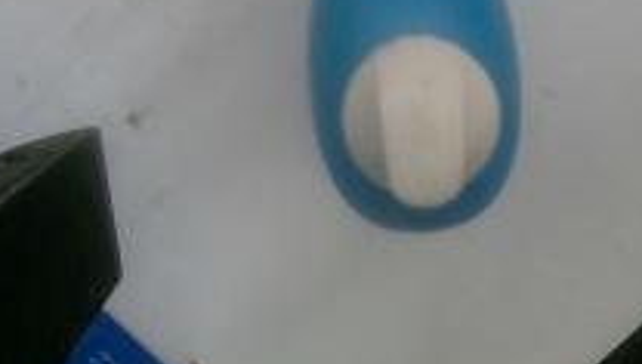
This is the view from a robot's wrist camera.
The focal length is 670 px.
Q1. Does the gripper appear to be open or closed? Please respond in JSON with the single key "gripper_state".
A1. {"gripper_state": "open"}

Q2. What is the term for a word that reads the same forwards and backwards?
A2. A palindrome

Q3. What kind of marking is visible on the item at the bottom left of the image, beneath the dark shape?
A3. Small white markings

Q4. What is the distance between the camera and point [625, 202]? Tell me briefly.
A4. Measured from the camera, point [625, 202] is 32.5 centimeters away.

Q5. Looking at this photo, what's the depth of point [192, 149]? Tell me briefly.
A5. The distance from the camera to point [192, 149] is 33.9 centimeters.

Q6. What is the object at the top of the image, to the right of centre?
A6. It is a rounded blue object with a white, knob-like part bearing a raised central ridge.

